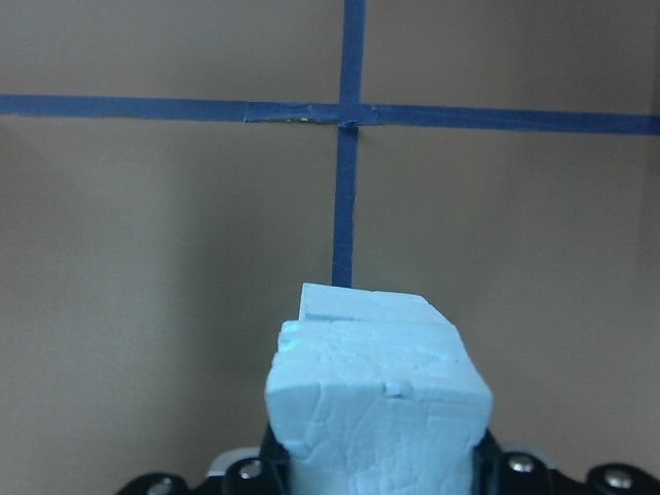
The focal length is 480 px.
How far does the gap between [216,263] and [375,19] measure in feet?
0.46

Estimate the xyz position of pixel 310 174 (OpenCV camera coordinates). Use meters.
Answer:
(-0.011, -0.037, 0.234)

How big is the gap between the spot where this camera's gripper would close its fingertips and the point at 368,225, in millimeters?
104

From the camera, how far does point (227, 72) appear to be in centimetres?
22.7

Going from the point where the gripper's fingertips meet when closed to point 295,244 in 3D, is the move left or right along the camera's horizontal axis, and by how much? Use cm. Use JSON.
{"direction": "left", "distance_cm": 3.1}

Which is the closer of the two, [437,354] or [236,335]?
[437,354]

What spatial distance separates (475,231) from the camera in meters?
0.24

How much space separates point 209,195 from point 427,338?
0.14m

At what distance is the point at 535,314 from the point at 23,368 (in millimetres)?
263

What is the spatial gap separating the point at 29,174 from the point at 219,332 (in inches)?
4.68

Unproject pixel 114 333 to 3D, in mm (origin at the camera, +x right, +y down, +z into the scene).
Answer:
(-110, 42, 241)

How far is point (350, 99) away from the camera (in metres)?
0.23

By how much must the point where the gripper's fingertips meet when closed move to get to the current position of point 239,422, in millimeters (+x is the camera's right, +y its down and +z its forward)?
(-61, 32, 88)

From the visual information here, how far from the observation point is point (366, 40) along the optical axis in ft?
0.75

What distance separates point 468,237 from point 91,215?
18.7cm

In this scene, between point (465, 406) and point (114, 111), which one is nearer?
point (465, 406)

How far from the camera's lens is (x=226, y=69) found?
8.94 inches

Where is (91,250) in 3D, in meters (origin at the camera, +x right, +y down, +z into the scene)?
(-0.119, 0.000, 0.235)

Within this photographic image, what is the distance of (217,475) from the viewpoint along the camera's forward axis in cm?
10.9

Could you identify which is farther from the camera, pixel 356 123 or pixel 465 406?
pixel 356 123

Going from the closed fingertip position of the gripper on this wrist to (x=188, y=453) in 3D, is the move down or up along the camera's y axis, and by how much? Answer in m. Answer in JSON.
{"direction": "down", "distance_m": 0.049}

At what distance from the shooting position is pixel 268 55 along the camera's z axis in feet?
0.74

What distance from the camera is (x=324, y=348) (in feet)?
0.46

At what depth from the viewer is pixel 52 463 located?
0.25m

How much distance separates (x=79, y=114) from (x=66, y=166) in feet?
0.08
